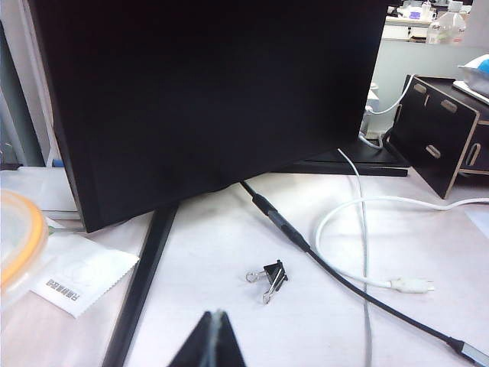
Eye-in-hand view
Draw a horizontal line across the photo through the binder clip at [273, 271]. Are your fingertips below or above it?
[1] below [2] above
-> 1
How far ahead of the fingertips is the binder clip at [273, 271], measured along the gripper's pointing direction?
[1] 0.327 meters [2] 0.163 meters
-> 2
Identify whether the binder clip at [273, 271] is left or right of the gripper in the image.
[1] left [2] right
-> 2
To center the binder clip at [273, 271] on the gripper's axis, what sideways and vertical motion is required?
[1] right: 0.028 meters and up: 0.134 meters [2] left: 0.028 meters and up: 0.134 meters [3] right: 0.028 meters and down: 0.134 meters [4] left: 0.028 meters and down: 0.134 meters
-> 3
